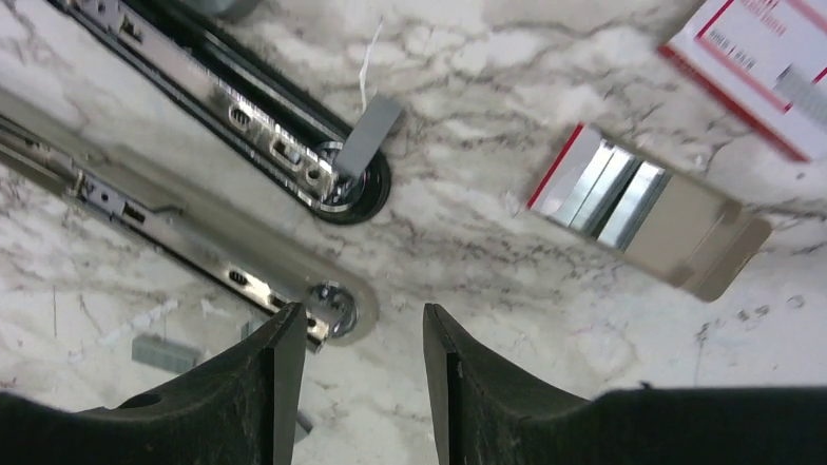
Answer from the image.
Looking at the gripper, is the red-and-white box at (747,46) off to its left or its right? Return JSON.
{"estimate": "right"}
